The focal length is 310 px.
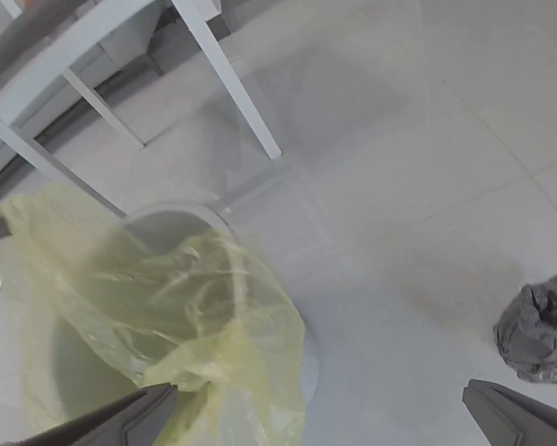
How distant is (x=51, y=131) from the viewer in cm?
156.2

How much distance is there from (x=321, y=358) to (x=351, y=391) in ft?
0.194

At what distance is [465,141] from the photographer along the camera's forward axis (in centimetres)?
45.8

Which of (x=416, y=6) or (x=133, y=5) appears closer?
(x=133, y=5)

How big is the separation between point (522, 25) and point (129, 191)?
1.093 m

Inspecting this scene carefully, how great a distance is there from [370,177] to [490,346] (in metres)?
0.315

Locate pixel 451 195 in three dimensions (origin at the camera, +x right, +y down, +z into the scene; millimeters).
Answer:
(257, -43, 423)

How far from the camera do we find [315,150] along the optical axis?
23.15 inches

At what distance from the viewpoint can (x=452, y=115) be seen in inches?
19.59

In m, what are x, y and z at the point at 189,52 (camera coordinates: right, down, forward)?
(-0.377, -0.699, 1.192)

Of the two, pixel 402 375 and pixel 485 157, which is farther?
pixel 485 157

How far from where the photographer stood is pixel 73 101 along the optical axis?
113.5 centimetres

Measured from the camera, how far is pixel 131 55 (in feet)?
3.466

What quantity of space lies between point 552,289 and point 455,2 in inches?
35.48

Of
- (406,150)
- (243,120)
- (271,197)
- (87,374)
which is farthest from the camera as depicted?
(243,120)

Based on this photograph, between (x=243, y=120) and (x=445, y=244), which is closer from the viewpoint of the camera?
(x=445, y=244)

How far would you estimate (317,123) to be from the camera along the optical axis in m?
0.627

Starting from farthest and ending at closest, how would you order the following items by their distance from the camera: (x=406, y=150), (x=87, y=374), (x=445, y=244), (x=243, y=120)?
1. (x=243, y=120)
2. (x=406, y=150)
3. (x=445, y=244)
4. (x=87, y=374)

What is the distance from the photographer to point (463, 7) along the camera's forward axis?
66.7 cm

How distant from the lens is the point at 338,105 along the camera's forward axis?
0.630 metres

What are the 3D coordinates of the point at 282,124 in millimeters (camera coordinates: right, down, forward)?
(7, -216, 671)

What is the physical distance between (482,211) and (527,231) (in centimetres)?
7.1

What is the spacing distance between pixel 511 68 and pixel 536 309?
1.916 feet
